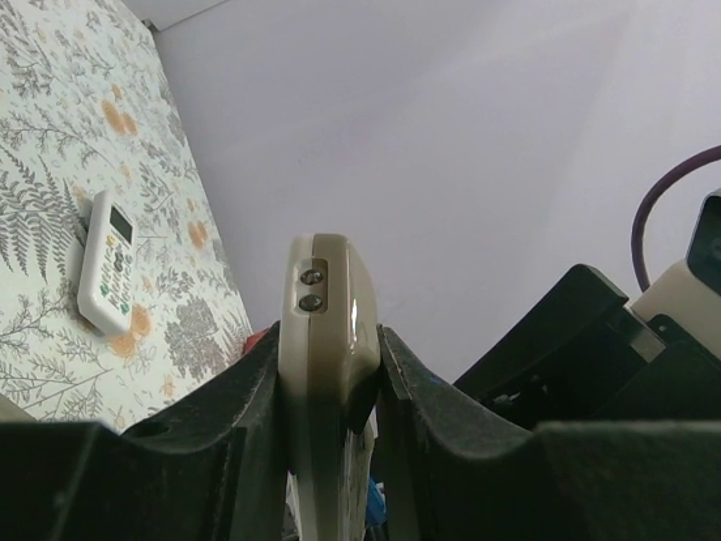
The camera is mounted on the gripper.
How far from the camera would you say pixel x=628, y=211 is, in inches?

Around 31.2 inches

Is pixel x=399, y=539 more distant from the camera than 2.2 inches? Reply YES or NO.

YES

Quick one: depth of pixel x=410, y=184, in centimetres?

Around 82.0 centimetres

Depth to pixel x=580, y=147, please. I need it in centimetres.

Around 80.2 centimetres

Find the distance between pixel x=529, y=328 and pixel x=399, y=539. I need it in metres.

Around 0.130 metres

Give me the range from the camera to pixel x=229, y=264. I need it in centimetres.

Around 78.1 centimetres

